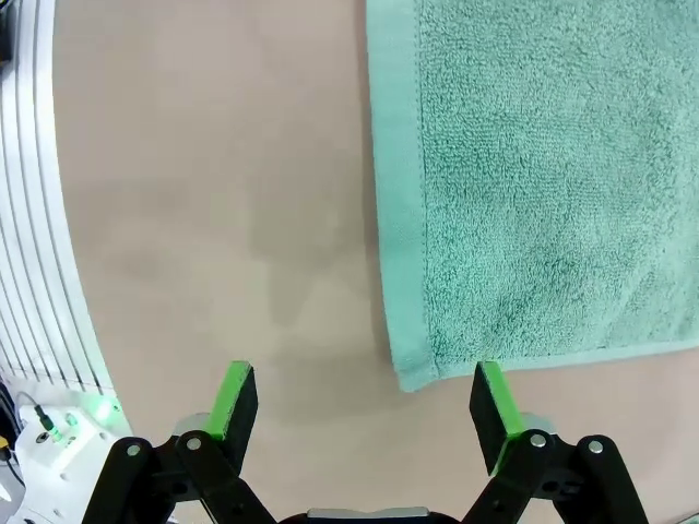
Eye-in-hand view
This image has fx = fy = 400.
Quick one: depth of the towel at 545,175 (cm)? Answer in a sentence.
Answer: The range from the camera to the towel at 545,175 is 13.4 cm.
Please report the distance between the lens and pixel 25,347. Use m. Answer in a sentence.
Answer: Pixel 25,347 is at a depth of 0.366 m.
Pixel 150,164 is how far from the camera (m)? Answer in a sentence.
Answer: From where the picture was taken, pixel 150,164 is about 0.142 m away.
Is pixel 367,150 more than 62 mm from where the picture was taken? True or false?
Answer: true
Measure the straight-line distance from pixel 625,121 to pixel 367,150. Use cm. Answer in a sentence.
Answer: distance from pixel 625,121 to pixel 367,150 is roughly 10.6 cm
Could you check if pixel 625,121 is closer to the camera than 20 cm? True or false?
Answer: true
